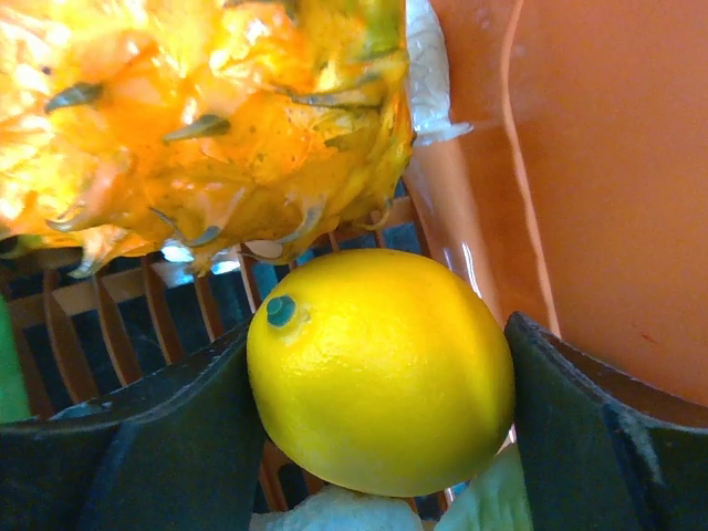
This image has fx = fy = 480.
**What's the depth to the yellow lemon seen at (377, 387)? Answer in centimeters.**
9.9 cm

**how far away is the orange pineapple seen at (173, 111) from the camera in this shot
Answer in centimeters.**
7.7 cm

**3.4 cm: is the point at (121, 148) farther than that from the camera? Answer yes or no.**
Yes

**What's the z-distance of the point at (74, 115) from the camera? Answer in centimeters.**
7.6 cm

